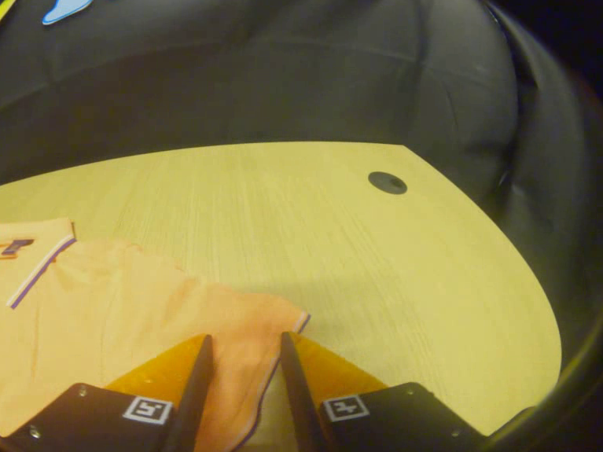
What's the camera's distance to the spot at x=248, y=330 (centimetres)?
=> around 13.5 cm
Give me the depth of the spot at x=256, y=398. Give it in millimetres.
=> around 104 mm
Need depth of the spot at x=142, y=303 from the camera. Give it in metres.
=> around 0.136 m
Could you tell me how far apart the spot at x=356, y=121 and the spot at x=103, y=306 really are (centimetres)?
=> around 46.0 cm
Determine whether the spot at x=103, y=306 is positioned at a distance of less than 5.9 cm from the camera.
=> no
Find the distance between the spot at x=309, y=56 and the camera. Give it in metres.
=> around 0.309 m
